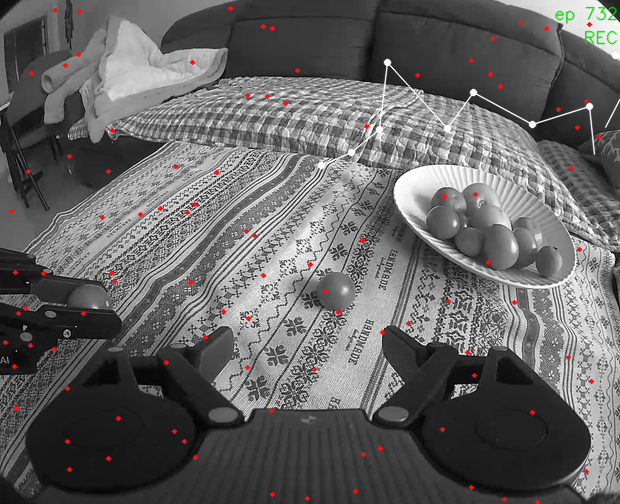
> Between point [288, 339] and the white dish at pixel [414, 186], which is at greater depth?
white dish at pixel [414, 186]
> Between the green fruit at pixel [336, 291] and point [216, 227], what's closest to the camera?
green fruit at pixel [336, 291]
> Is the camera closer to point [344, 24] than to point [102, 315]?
No
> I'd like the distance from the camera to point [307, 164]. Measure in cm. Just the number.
37.6
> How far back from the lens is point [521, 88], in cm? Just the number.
50.9
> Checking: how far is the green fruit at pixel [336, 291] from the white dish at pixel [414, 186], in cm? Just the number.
16.7
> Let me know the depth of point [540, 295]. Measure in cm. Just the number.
21.0
